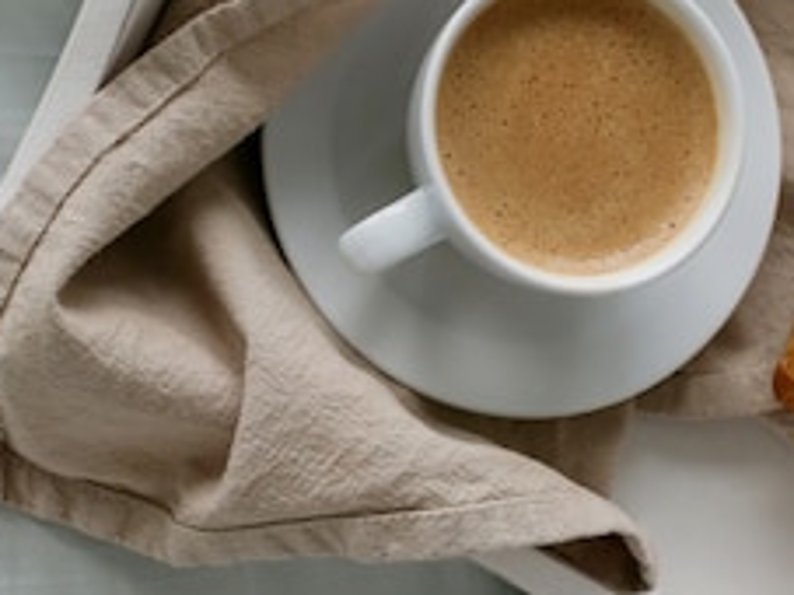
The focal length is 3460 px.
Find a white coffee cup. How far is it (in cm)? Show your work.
Position in the image: (568, 131)
Edges: (351, 264), (722, 36)
Size in the image = √((722 − 351)² + (264 − 36)²) = 435 px
True size ≈ 12.5 cm
Depth = focal length × true size ÷ size in the image = 3460 × 12.5 ÷ 435 = 99.4 cm
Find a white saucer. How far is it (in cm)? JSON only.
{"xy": [445, 288], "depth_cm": 102.3}
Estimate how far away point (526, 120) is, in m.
0.995
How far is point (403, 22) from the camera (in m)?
1.026
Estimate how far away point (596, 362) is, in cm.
103.0
